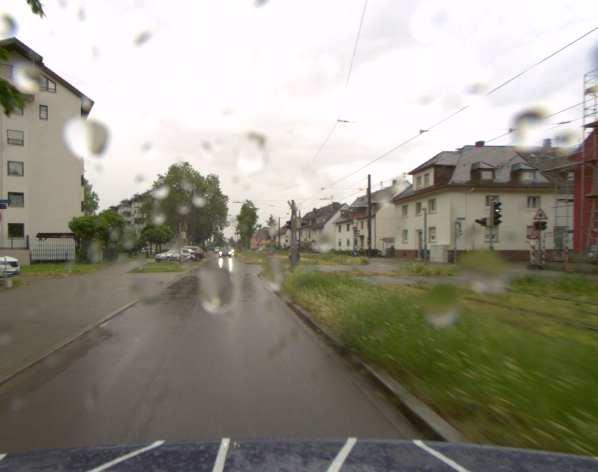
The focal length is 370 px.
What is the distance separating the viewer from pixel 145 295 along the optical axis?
39.5ft

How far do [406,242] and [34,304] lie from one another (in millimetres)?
40507

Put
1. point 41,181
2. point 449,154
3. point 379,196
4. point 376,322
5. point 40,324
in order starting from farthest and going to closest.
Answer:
point 379,196 > point 449,154 > point 41,181 > point 40,324 > point 376,322

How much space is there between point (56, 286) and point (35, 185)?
22.1 m

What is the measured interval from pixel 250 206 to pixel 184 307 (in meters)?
34.6

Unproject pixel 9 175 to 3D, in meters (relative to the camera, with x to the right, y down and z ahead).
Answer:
(-25.23, -5.34, 28.41)

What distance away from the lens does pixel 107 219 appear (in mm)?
33272

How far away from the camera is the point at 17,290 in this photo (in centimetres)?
1232

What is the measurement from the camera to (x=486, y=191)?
3748 cm

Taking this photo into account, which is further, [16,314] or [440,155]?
[440,155]

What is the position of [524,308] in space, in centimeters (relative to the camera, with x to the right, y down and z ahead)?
(576, 198, 1128)

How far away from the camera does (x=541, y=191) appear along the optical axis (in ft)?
127

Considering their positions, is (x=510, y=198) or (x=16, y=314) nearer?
(x=16, y=314)

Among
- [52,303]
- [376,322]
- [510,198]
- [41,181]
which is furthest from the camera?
[510,198]

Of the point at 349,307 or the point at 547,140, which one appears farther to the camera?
the point at 547,140

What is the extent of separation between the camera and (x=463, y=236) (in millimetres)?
36900

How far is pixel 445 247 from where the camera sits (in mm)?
36634

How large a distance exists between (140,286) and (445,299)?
1116 centimetres

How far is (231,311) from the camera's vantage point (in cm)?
956

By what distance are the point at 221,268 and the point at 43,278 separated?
13.8 meters

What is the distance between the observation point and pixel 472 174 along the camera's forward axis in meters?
38.5

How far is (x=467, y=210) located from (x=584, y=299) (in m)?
24.9

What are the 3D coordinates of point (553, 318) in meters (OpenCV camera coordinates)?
(5.71, 1.96, 10.01)
